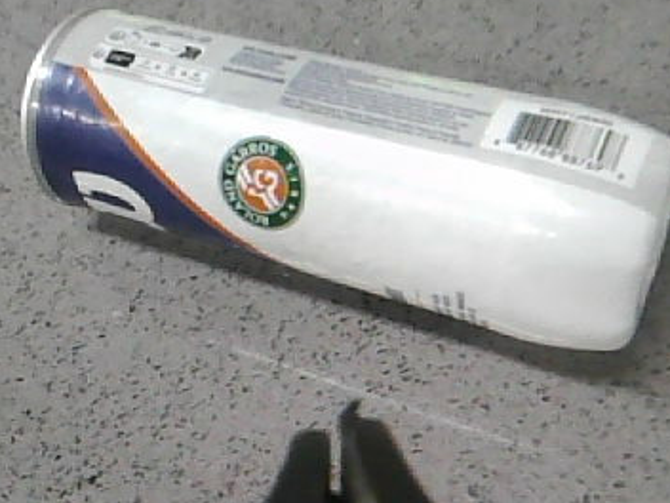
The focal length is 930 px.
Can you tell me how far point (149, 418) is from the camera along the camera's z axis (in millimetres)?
307

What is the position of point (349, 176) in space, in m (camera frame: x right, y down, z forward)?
(0.004, -0.022, 0.272)

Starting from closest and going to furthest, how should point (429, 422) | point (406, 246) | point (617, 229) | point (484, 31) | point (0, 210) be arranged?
point (617, 229) → point (406, 246) → point (429, 422) → point (0, 210) → point (484, 31)

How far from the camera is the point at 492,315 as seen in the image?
0.277m

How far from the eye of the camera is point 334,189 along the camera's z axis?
0.274 metres

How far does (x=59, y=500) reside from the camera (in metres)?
0.292

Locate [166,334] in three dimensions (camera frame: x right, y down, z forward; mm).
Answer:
(-59, 29, 328)

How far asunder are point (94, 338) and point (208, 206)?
0.241ft

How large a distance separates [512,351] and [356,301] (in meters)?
0.056

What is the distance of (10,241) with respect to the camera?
0.364m

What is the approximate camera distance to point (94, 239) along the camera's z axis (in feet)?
1.178

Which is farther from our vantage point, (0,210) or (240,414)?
(0,210)

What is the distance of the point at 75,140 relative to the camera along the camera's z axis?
11.88 inches

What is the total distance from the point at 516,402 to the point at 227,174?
115mm

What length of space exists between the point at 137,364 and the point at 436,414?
0.103 meters

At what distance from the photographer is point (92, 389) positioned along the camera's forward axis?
316 mm

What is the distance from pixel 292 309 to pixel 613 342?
112 millimetres

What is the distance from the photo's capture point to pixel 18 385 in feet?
1.050

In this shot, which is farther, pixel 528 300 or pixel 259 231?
pixel 259 231

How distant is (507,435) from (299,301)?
8.6cm

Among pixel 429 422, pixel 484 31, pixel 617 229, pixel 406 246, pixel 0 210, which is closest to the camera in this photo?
pixel 617 229

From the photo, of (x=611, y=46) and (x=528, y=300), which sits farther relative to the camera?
(x=611, y=46)

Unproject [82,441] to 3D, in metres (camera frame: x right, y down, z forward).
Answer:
(-0.082, 0.061, 0.304)
